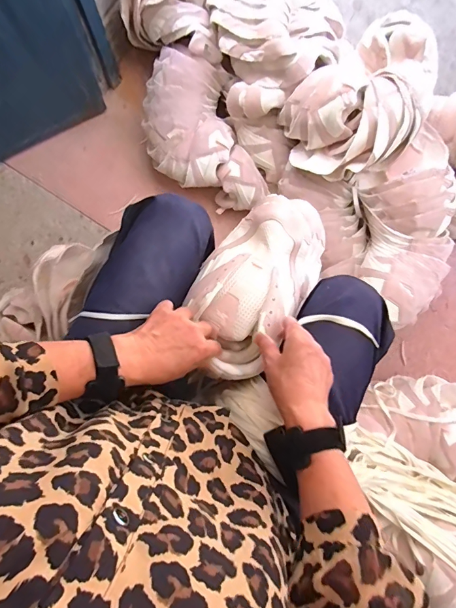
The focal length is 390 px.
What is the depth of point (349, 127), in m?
0.720
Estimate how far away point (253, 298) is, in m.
0.479
